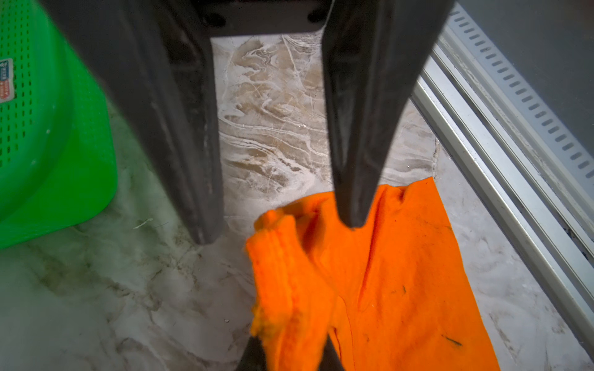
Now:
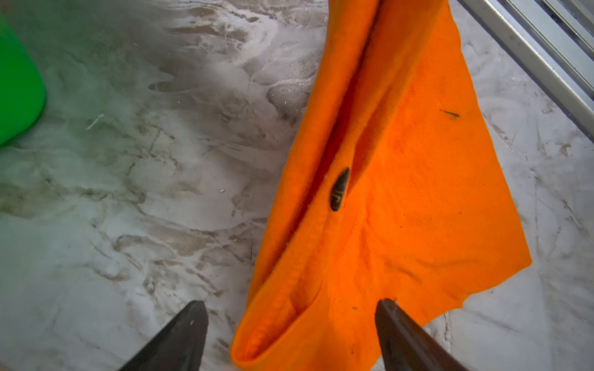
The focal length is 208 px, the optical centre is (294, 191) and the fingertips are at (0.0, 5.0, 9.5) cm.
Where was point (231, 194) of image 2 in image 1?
[233, 327]
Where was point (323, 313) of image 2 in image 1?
out of view
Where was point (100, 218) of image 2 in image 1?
[115, 315]
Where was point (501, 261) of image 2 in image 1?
out of view
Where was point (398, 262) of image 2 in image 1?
out of view
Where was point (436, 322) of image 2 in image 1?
out of view
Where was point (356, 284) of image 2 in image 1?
out of view
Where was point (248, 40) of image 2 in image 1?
[287, 185]
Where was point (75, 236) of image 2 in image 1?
[88, 325]
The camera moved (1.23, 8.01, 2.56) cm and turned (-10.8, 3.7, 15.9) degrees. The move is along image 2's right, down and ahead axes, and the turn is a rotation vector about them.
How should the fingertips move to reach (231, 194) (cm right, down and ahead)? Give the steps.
In image 1: (233, 327)
Lens distortion: small, but non-square pixels can throw off triangulation
Depth ~ 15.8 cm
Right of the camera = (x - centre x) * depth / focal length = (231 - 294) * 15.8 / 208 = -4.8 cm
Down from the camera = (y - centre y) * depth / focal length = (194 - 191) * 15.8 / 208 = 0.2 cm
From the fingertips = (right, down, depth) - fingertips = (-4.8, 0.2, 15.8) - (0.0, 5.0, 9.5) = (-4.8, -4.8, 6.3) cm
Would closing now pinch that exact spot? no
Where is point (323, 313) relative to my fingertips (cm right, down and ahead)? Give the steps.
In image 1: out of view, so can't triangulate
Depth ~ 14.3 cm
Right of the camera ~ 2.0 cm
Down from the camera ~ 7.8 cm
From the fingertips = (right, down, depth) - fingertips = (2.0, 7.8, 14.3) - (0.0, 5.0, 9.5) = (2.0, 2.8, 4.8) cm
Would closing now pinch that exact spot? no
